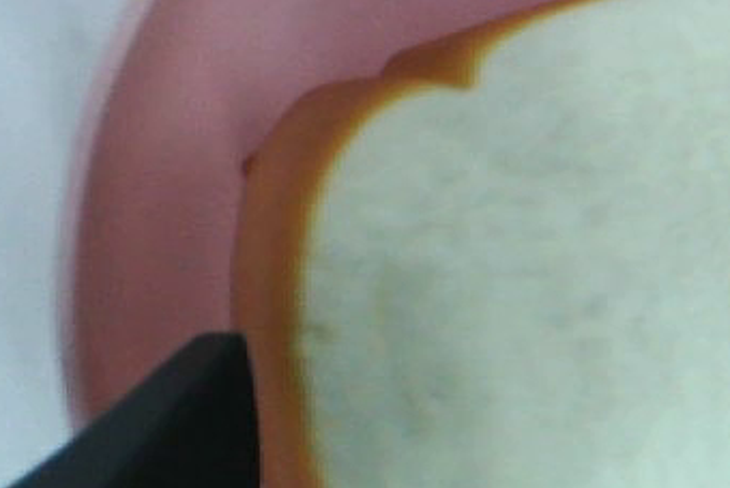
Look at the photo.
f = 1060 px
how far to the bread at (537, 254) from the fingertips 48 millimetres
